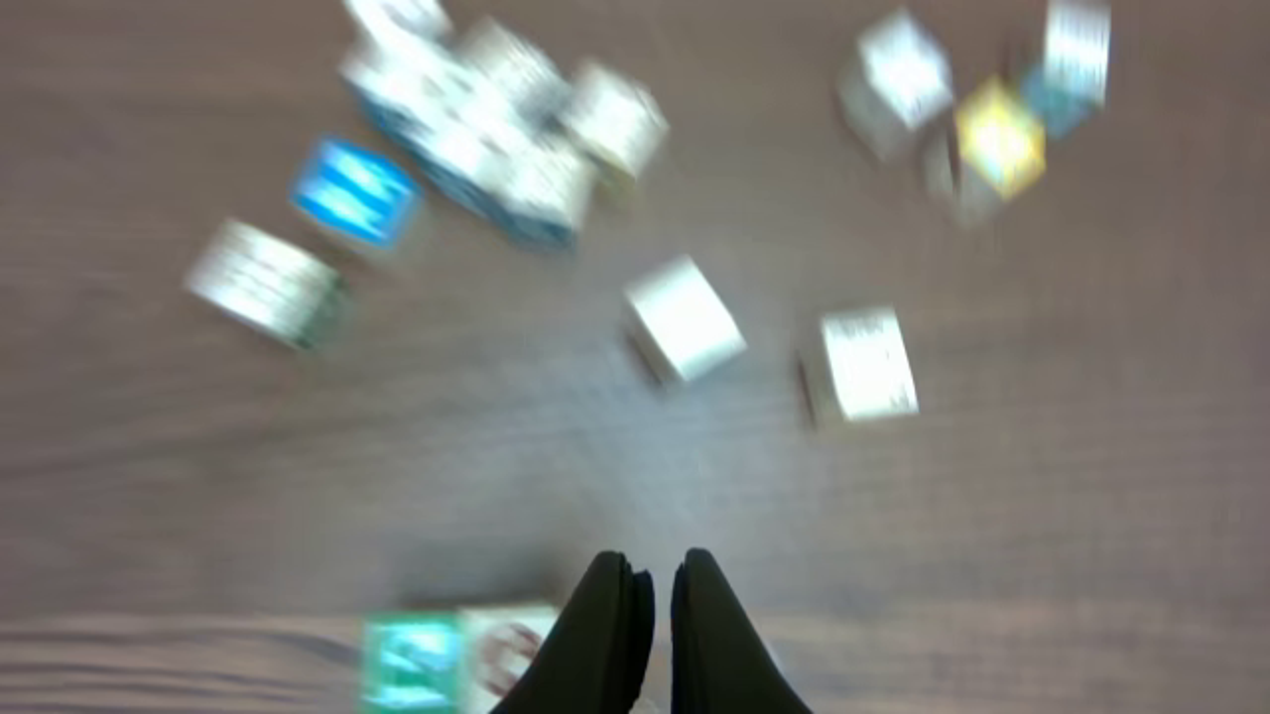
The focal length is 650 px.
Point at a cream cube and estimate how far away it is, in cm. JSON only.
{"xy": [858, 373], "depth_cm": 24.4}
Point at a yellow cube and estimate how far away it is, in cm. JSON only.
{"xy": [999, 127], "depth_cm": 29.2}
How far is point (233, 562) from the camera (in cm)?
23.3
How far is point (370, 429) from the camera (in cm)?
25.0
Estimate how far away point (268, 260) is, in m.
0.234
